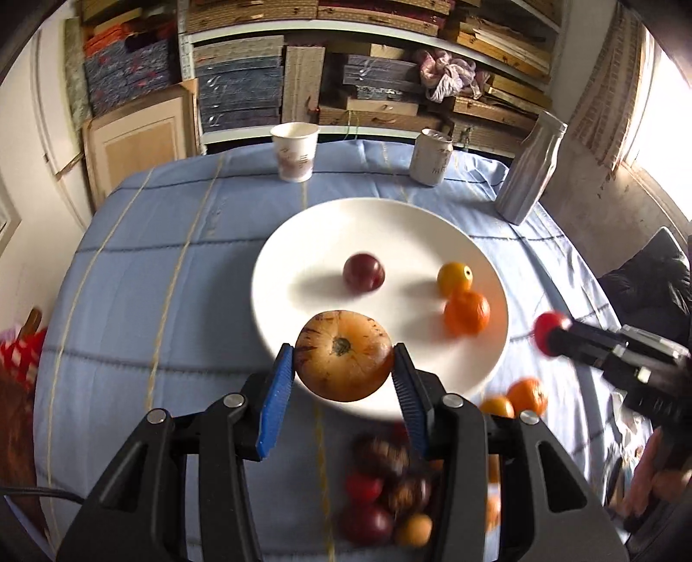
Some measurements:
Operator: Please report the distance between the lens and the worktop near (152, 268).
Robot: Looks like 0.27 meters.
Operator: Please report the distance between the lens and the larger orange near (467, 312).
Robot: Looks like 0.22 meters.
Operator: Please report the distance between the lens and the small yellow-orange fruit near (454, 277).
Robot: Looks like 0.25 meters.
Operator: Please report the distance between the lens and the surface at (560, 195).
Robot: Looks like 1.11 meters.
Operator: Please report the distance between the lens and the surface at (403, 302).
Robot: Looks like 0.26 meters.
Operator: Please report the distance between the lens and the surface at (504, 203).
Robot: Looks like 0.39 meters.
